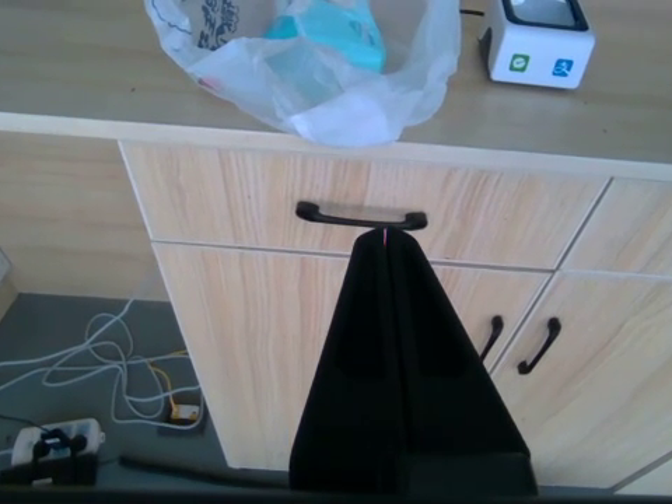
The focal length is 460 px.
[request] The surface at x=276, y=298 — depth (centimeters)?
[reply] Depth: 54.1 centimeters.
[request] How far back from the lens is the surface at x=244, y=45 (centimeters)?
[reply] Around 33.4 centimeters.
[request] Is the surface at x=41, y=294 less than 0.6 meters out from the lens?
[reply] no
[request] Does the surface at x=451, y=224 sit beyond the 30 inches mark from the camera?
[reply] no
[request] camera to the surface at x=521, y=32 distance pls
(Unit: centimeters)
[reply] It's roughly 43.9 centimeters from the lens.
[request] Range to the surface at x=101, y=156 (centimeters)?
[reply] Maybe 104.2 centimeters.
